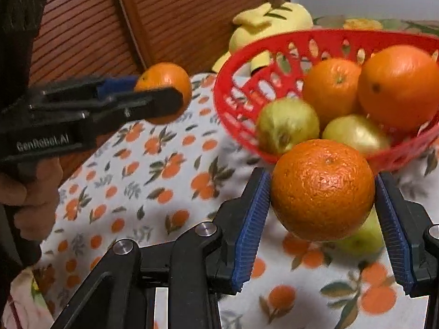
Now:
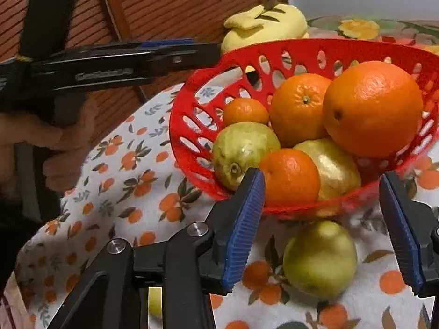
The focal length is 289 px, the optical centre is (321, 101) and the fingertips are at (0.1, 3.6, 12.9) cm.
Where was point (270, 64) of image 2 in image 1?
[299, 51]
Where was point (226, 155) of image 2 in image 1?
[275, 125]
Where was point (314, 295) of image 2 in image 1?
[357, 253]
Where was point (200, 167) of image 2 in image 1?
[244, 139]
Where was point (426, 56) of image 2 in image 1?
out of view
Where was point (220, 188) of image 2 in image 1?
[269, 154]
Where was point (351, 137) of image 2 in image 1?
[387, 107]
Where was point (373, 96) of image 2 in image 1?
[405, 71]
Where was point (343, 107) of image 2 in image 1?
[380, 81]
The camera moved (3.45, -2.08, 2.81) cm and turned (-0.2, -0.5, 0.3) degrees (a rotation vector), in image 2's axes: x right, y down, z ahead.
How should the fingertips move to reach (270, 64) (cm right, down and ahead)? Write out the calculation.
Match in image 1: (299, 51)
Lens distortion: small
Without the rotation = (299, 51) rotated by (0.2, 0.5, -0.3) degrees = (301, 50)
Shift in x = 301 - 270 = 31 px
Pixels from centre = 301 - 321 = -20 px
Depth = (focal length * move right - pixels from centre * move ahead) / shift = (289 * 3.45 - (-20) * 2.81) / 31 = (997.05 - (-56.2)) / 31 = 1053.25 / 31 = 34.0 cm
Right of the camera = (x - centre x) * depth / focal length = (270 - 321) * 34.0 / 289 = -6.0 cm
Down from the camera = (y - centre y) * depth / focal length = (64 - 101) * 34.0 / 289 = -4.4 cm
Offset = (right, down, depth) - fingertips = (-6.0, -4.4, 34.0) - (0.1, 3.6, 12.9) = (-6.1, -8.0, 21.1) cm
If I closed now, would that point be between the fingertips? no
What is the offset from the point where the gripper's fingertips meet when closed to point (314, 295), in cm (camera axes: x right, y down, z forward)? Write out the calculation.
Match in image 1: (357, 253)
Lens distortion: too large to triangulate
Estimated depth: about 16.2 cm
Right of the camera: about -0.5 cm
Down from the camera: about 13.0 cm
Offset = (right, down, depth) - fingertips = (-0.5, 13.0, 16.2) - (0.1, 3.6, 12.9) = (-0.6, 9.4, 3.3) cm
If I closed now, would that point be between the fingertips? no
